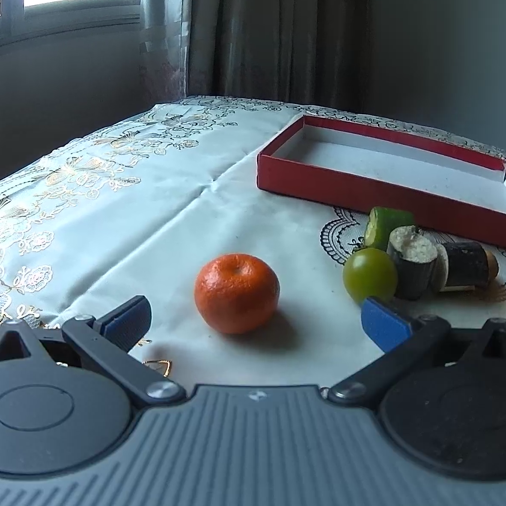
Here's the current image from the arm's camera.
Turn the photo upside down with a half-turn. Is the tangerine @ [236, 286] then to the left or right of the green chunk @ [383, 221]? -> right
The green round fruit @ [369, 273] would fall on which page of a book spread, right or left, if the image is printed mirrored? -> left
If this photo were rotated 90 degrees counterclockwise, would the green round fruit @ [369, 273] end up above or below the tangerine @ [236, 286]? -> above
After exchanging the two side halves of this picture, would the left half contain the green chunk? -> yes
